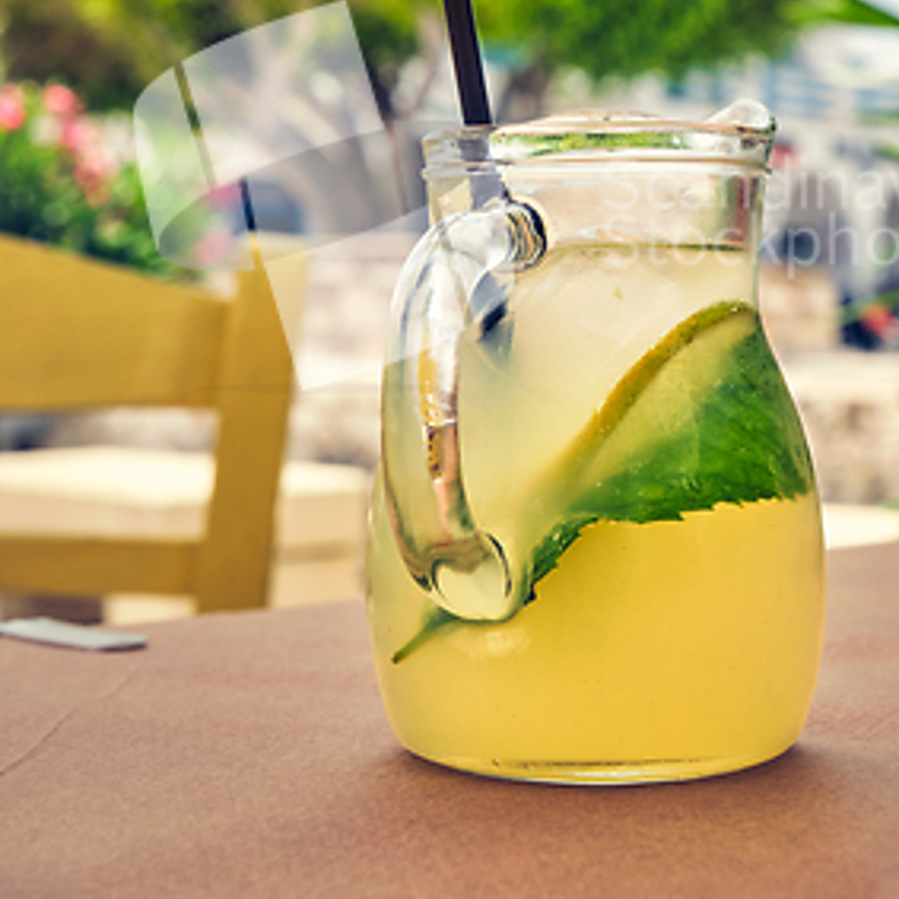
Prompt: 79cm: is the glass jar at (592, 462) farther than that from the camera?
[a] Yes
[b] No
Response: [b]

Prompt: Estimate depth: the glass handle at (430, 405).
[a] 24cm
[b] 40cm
Response: [b]

Prompt: Is the spot at pixel (601, 643) in excess of 31cm from the lens?
[a] No
[b] Yes
Response: [b]

Prompt: how far the glass handle at (430, 405) from the spot at pixel (694, 598)
[a] 2cm
[b] 7cm
[c] 4cm
[d] 11cm
Response: [b]

Prompt: From where this photo was taken, how far away is the spot at pixel (544, 538)?
[a] 17cm
[b] 63cm
[c] 41cm
[d] 26cm
Response: [c]

Prompt: Judge whether the spot at pixel (694, 598) lies more than 50cm away from the camera.
[a] Yes
[b] No
Response: [b]

Prompt: Tell me the distance from the viewpoint to the spot at pixel (633, 687).
[a] 70cm
[b] 41cm
Response: [b]

Prompt: Find the real distance, not the image one, between the spot at pixel (633, 687) and the glass jar at (592, 462).
[a] 4cm
[b] 3cm
Response: [a]

